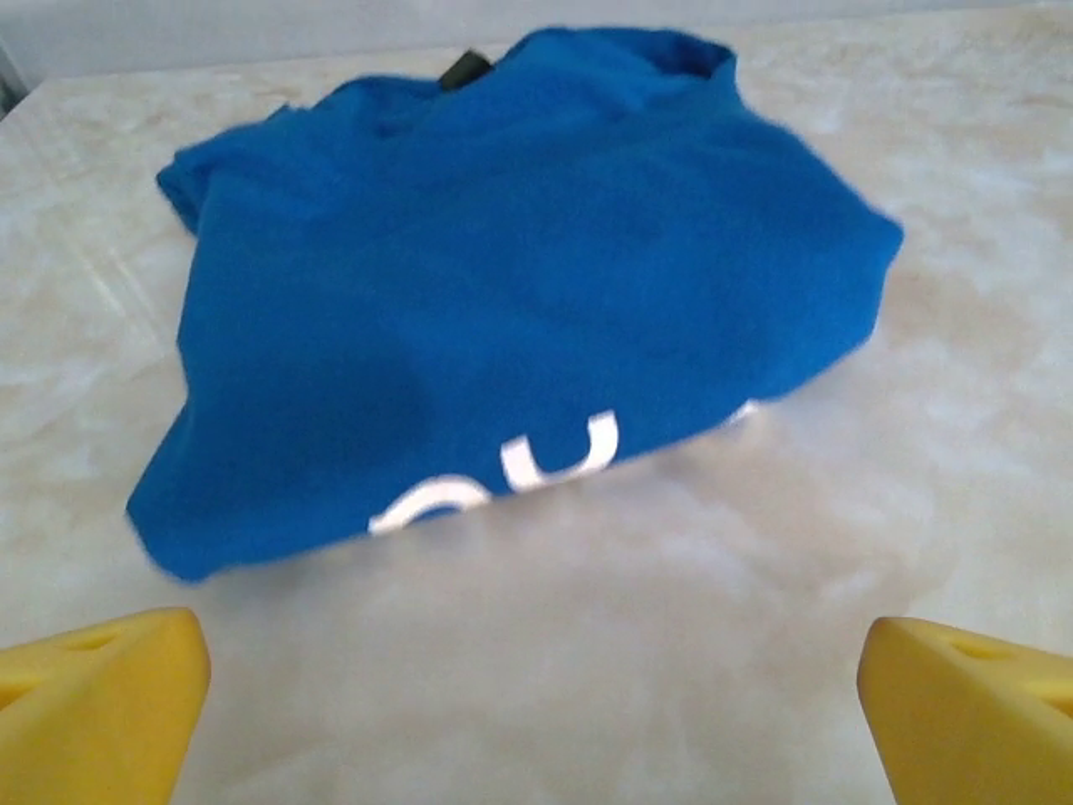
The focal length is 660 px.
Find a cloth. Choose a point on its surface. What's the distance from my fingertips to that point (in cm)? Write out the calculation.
Where the fingertips would meet: pixel (531, 648), depth ≈ 9.4 cm
Cloth: pixel (515, 280), depth ≈ 15.7 cm
Ahead = object depth − fingertip depth = 15.7 − 9.4 = 6.3 cm
Right of the fingertips ≈ -0.3 cm
Down from the fingertips ≈ -6.4 cm
Total distance = √(ahead² + right² + down²) = √(6.3² + (-0.3)² + (-6.4)²) = 9.0 cm
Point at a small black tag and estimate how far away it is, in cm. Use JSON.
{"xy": [471, 66], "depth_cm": 21.0}
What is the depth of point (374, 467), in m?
0.143
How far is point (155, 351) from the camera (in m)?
0.219
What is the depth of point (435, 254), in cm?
16.1
